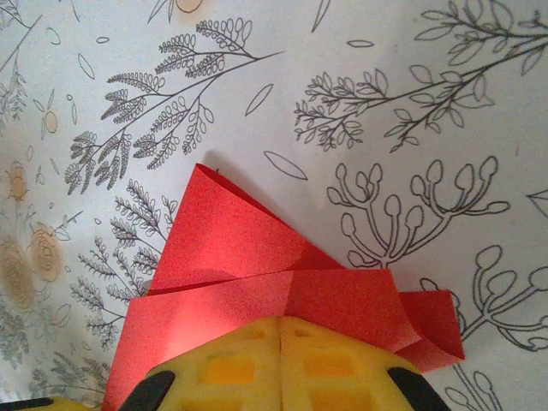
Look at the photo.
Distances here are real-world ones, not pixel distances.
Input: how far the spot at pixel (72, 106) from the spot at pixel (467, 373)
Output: 15.6 cm
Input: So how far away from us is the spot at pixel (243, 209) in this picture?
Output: 9.2 cm
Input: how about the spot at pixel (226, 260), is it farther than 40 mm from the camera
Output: yes
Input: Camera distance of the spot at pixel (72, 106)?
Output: 13.2 cm
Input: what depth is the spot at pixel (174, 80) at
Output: 10.2 cm
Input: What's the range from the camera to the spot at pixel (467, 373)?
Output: 7.1 cm
